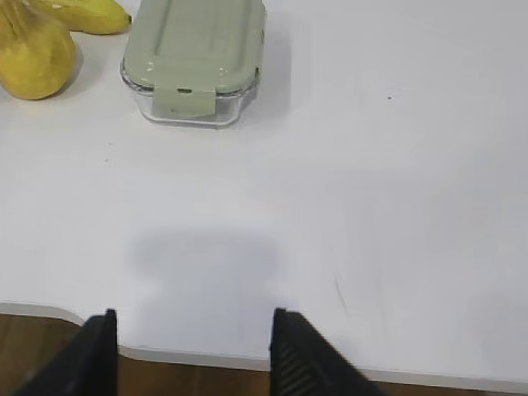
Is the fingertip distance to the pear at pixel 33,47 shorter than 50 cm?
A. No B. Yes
B
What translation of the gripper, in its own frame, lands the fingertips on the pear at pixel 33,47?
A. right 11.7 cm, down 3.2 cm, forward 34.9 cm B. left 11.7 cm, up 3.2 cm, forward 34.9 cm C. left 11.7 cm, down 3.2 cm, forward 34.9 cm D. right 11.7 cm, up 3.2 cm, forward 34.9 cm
B
